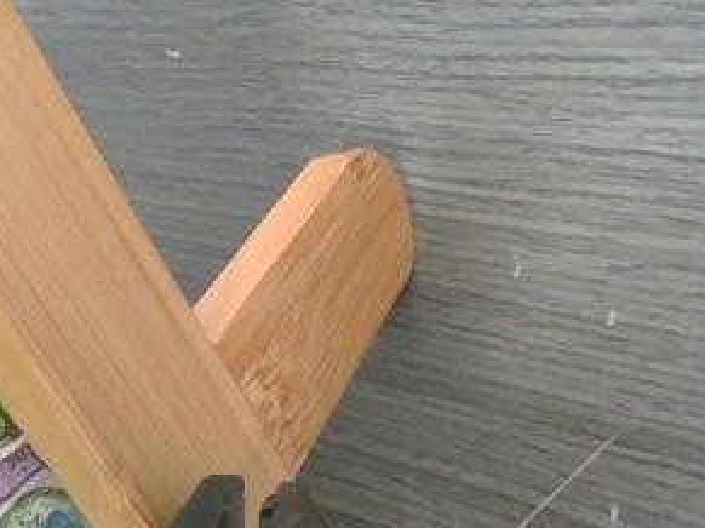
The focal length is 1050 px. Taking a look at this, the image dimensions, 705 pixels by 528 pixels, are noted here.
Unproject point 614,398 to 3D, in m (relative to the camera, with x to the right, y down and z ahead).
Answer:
(0.046, 0.024, 0.189)

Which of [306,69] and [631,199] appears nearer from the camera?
[631,199]

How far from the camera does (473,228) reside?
210 millimetres

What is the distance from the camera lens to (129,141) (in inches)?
10.42

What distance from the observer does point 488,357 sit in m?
0.20

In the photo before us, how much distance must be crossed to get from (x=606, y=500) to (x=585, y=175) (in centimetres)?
6.0

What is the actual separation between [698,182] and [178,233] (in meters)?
0.12

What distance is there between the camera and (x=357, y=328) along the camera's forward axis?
196 mm

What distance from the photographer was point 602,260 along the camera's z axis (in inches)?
7.68

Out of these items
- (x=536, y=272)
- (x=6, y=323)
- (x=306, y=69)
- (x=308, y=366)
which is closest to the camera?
(x=6, y=323)

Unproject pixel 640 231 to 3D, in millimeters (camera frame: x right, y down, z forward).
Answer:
(51, -5, 193)

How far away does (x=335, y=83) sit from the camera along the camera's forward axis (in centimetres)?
23.4

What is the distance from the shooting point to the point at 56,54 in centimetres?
28.5

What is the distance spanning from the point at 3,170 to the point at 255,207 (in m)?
0.12

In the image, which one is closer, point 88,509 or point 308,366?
point 88,509

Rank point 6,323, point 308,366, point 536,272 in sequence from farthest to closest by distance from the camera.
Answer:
1. point 536,272
2. point 308,366
3. point 6,323

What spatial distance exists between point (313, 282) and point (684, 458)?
0.231 feet

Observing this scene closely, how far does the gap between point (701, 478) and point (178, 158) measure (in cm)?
14.1

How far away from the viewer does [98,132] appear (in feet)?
0.89

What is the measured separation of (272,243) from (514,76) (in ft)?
0.20

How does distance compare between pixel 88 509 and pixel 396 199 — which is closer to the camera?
pixel 88 509

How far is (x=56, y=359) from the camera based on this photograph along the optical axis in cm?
12.3

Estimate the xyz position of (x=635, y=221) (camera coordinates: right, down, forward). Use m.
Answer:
(0.050, -0.007, 0.193)
